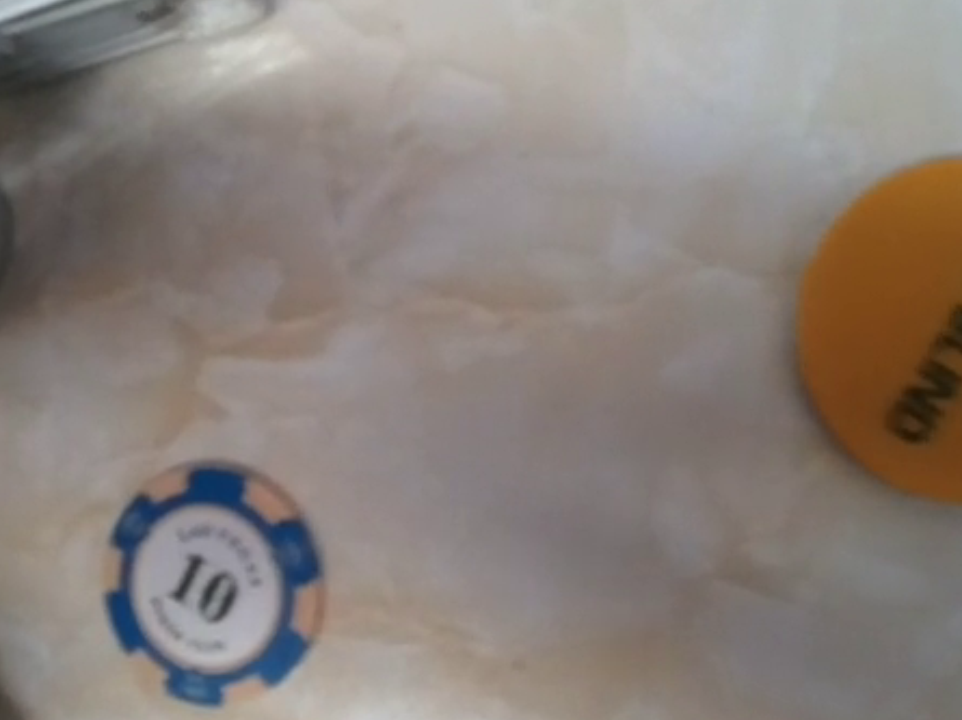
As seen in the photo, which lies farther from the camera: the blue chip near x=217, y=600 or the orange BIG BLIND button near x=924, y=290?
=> The blue chip.
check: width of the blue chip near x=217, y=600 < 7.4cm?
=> Yes.
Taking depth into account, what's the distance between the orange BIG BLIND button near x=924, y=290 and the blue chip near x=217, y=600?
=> Approximately 120mm.
